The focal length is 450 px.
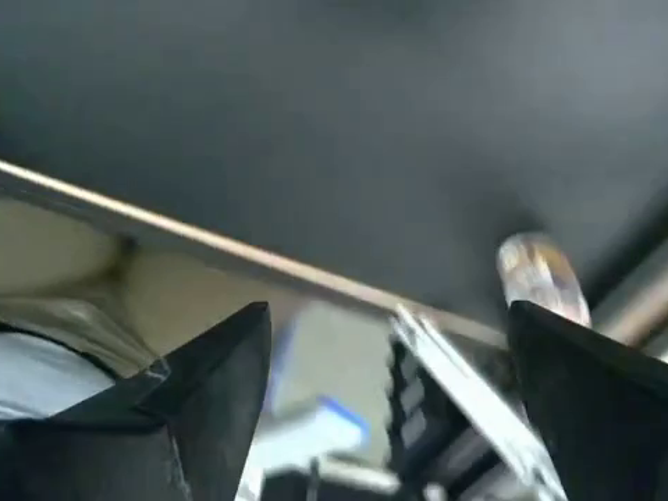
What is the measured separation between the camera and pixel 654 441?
0.060 metres

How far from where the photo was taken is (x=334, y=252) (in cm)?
32.0

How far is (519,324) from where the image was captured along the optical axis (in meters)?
0.098

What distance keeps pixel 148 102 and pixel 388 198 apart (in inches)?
5.99

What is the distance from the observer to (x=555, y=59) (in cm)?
21.8

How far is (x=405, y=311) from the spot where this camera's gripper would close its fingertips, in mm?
236

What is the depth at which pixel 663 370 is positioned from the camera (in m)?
0.068

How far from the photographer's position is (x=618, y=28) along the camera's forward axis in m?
0.205

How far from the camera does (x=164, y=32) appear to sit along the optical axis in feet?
0.778

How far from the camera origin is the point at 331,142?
265mm

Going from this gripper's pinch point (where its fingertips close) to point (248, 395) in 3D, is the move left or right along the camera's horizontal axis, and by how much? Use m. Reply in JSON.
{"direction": "left", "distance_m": 0.032}

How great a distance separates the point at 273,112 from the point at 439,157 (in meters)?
0.099

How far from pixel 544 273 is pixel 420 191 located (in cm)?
8.8

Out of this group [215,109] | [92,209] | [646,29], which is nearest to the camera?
[646,29]

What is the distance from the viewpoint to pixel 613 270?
295 millimetres

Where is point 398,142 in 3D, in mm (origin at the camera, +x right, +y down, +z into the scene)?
(38, -62, 259)

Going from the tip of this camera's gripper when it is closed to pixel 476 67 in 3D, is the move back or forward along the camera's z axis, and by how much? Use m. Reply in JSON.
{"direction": "forward", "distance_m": 0.118}

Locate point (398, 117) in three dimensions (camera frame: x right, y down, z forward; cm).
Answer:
(3.6, -7.4, 25.0)

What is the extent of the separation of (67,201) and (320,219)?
17.6 cm

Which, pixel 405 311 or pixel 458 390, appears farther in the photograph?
pixel 405 311

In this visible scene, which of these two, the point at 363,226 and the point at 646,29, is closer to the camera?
the point at 646,29

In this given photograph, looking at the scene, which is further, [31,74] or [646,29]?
[31,74]

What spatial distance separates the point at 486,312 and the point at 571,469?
0.267 m

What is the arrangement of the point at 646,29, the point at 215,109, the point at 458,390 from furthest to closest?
the point at 458,390 → the point at 215,109 → the point at 646,29

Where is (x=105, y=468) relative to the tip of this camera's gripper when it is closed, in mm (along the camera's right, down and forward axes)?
(-39, 4, -62)

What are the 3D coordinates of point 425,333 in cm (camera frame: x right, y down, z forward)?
(6.5, 5.9, 31.8)

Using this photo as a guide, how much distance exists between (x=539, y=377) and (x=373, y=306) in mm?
257
